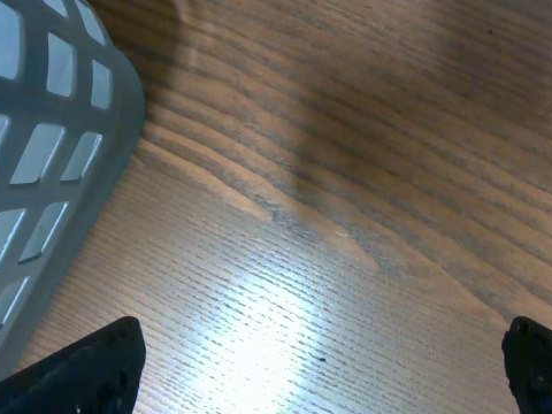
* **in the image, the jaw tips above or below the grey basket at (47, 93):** below
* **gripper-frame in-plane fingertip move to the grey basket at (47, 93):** 8.8 centimeters left, 5.3 centimeters up
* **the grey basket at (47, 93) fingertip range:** 11.5 centimeters
